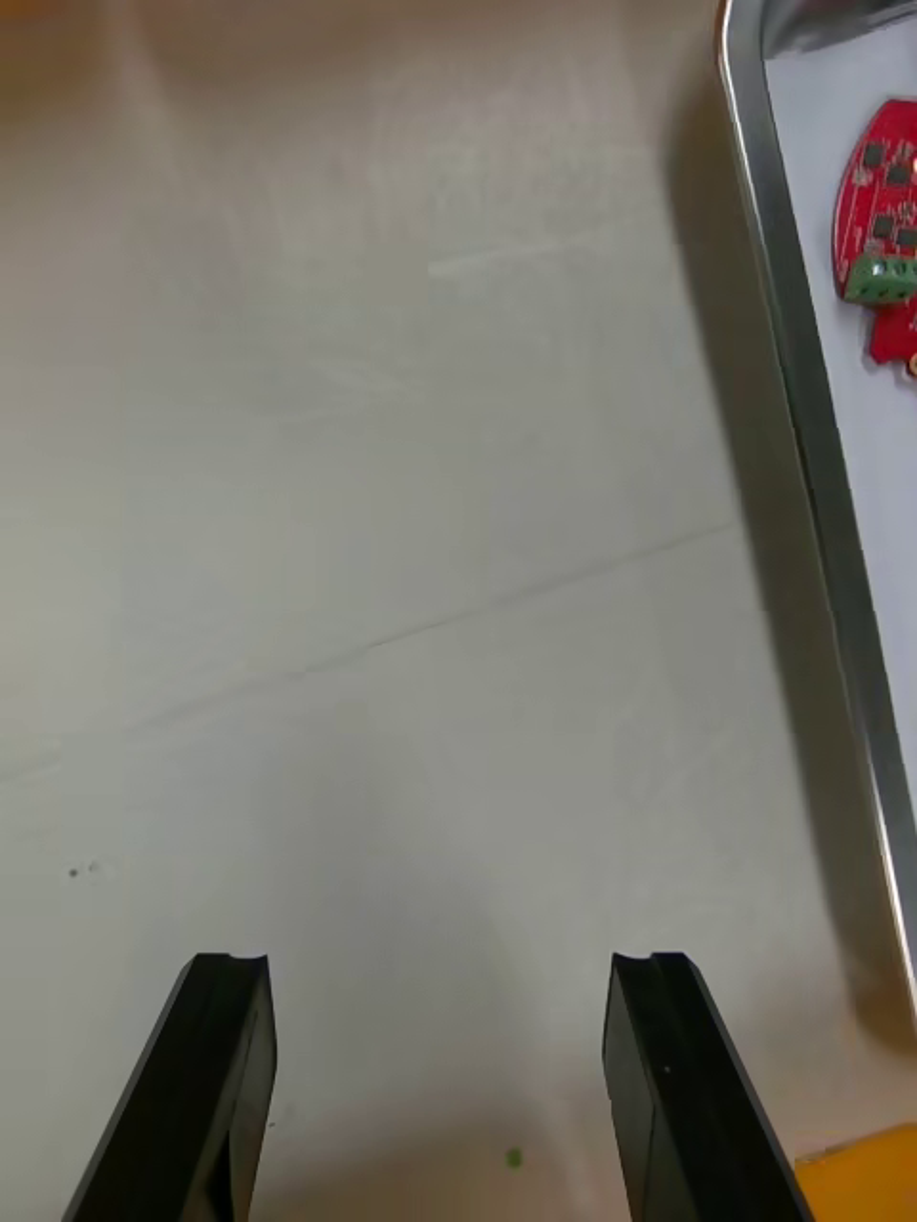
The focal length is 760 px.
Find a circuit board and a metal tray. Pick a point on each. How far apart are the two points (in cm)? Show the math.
Circuit board: pixel (877, 205), depth ≈ 21.4 cm
Metal tray: pixel (797, 96), depth ≈ 21.0 cm
Gap across the image ≈ 3.8 cm
Depth gap = 21.4 - 21.0 = 0.4 cm
Total distance = √(gap across the image² + depth gap²) = √(3.8² + 0.4²) = 3.8 cm
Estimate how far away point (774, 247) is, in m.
0.197
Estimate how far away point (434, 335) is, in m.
0.211
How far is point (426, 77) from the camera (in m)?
0.199
